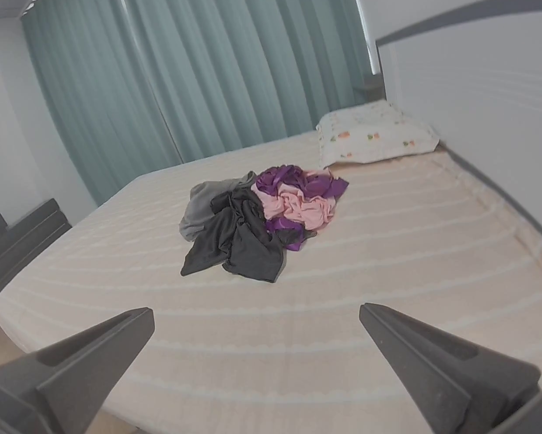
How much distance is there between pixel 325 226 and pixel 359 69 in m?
1.454

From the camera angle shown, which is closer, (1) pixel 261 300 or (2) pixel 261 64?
(1) pixel 261 300

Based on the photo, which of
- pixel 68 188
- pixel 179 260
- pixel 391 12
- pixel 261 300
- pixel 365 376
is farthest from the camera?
pixel 68 188

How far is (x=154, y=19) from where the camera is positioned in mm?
1255

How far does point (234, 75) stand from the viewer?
1.491 m

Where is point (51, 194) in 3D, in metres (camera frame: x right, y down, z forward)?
(-2.569, -0.215, 1.941)

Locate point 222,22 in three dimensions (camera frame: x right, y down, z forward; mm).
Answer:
(-330, -1395, 1263)

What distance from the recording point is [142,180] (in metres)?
1.580

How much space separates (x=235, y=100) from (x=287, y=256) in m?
1.501

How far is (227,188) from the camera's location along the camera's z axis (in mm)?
703

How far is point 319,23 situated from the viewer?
1.221 meters

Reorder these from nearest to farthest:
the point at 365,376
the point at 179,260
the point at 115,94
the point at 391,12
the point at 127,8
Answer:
the point at 365,376 → the point at 179,260 → the point at 391,12 → the point at 127,8 → the point at 115,94

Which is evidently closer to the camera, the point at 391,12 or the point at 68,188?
the point at 391,12

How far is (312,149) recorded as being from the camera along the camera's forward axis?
1051 millimetres

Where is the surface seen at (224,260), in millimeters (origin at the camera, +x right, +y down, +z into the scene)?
(-115, 110, 552)

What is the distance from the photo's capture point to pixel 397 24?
28.41 inches

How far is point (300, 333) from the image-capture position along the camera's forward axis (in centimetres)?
34.9

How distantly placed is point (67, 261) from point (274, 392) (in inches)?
40.61

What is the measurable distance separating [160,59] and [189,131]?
2.203 ft

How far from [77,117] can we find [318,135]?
2.560 metres

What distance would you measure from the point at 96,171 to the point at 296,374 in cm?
295.1

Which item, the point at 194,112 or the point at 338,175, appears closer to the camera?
the point at 338,175

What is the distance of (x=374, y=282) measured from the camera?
0.387 metres
